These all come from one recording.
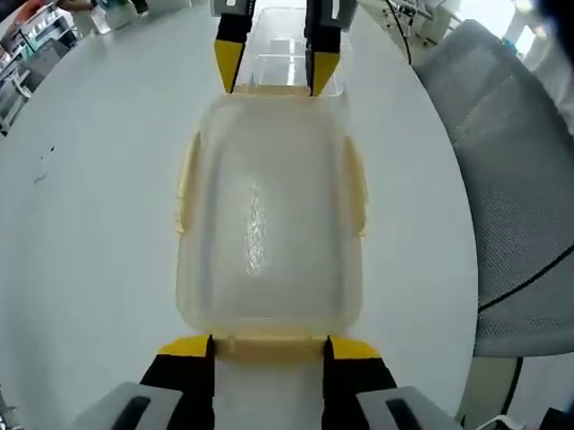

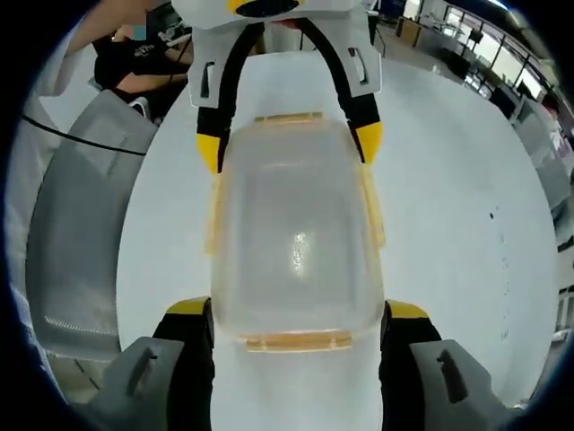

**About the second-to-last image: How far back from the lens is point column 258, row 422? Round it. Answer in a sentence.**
The estimated depth of point column 258, row 422 from the camera is 12 cm.

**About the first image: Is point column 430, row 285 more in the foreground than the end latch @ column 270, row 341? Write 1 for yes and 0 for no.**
0

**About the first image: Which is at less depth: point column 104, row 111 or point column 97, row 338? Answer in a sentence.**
Out of point column 104, row 111 and point column 97, row 338, closest to the camera is point column 97, row 338.

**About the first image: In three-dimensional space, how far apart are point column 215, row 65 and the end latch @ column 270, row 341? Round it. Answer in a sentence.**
The distance of point column 215, row 65 from the end latch @ column 270, row 341 is about 33 cm.

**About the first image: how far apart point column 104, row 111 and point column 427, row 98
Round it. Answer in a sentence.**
The Euclidean distance from point column 104, row 111 to point column 427, row 98 measures 48 cm.

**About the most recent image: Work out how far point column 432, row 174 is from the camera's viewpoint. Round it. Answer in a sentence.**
Judging by eye, point column 432, row 174 is 21 cm from the camera.

